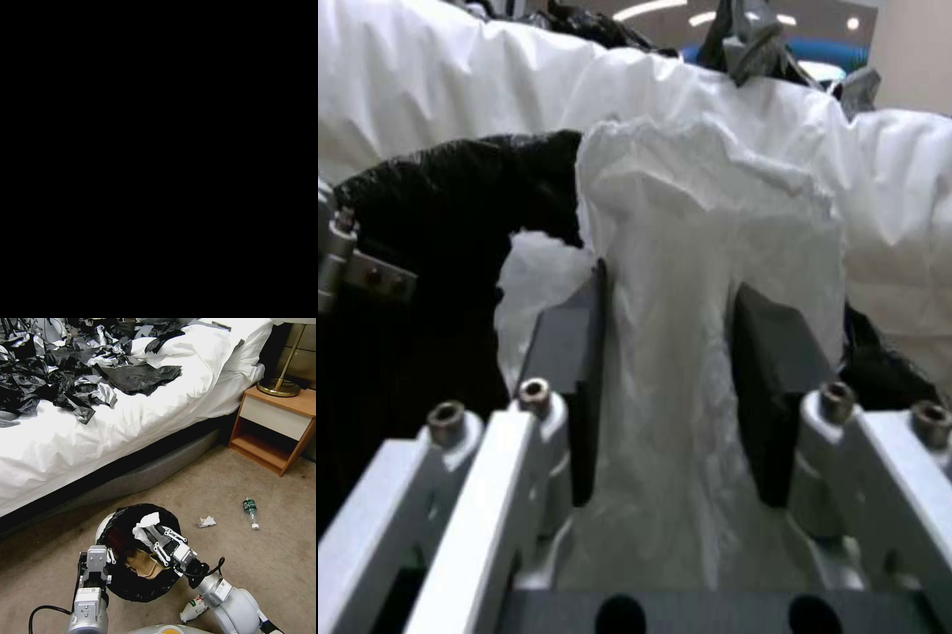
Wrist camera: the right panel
For the log: distance between the spot at (374, 94) and the spot at (753, 35), in centimetres? Tell me briefly.
Answer: Roughly 40.8 centimetres.
What is the distance between the camera and the spot at (411, 100), in centimetres? Answer in a sentence.
Answer: It's 46.8 centimetres away.
Estimate the camera's range to the spot at (940, 222). [centimetres] Answer in a sentence.
Answer: I'd say 41.3 centimetres.
What's the camera depth reading for the spot at (753, 35), in centimetres? Tell me briefly.
Answer: Roughly 42.8 centimetres from the viewpoint.
What's the distance to the spot at (931, 319) from the camera position, in centimetres? Tell me briefly.
Answer: Around 42.8 centimetres.
What is the direct line distance between the spot at (940, 222) and the spot at (411, 100), in centimetres? Tell me briefly.
Answer: Estimated: 55.6 centimetres.
Where along the depth axis is the spot at (374, 94), counting from the camera, in centimetres? Answer in a sentence.
Answer: That's 46.6 centimetres.
How far does the spot at (348, 134) lie from the point of view of this shot, in centimetres? Answer in a sentence.
Answer: It's 47.0 centimetres away.
